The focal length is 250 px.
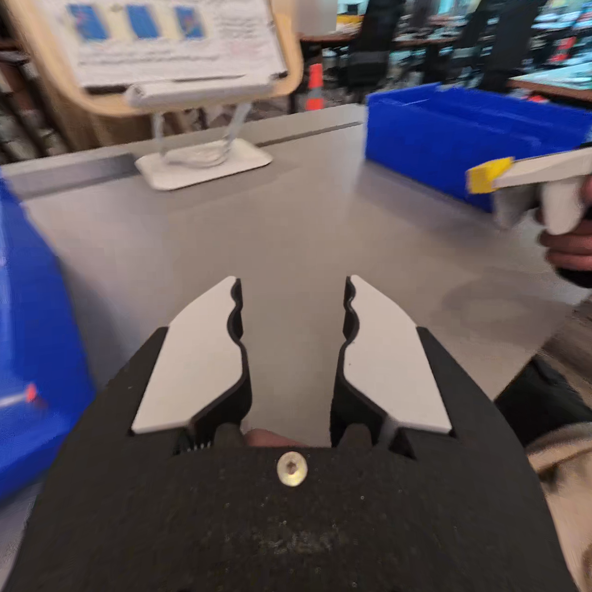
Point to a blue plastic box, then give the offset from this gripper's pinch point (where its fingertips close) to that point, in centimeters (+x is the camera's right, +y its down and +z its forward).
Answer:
[448, 154], offset (23.3, -20.6, 23.3)

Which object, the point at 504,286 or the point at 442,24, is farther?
the point at 442,24

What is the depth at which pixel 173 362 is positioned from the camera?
3.02 inches

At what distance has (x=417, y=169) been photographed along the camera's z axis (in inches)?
17.05

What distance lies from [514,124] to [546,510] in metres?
0.635

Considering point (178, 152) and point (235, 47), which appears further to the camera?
point (178, 152)

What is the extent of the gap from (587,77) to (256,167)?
75.29 inches

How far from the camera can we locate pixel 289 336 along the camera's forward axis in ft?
0.759

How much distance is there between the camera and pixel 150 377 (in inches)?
2.82

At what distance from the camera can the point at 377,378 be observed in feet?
0.236

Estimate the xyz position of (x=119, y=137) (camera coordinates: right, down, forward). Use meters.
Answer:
(-1.011, -0.907, 1.420)

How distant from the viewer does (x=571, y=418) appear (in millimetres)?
315

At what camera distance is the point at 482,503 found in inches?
1.87

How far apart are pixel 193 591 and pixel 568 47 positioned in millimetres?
6192

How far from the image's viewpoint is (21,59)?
1.205 metres

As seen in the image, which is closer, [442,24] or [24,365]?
[24,365]

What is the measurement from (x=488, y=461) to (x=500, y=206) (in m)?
0.265

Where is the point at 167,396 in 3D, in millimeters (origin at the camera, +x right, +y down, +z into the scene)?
(-34, 27, 67)
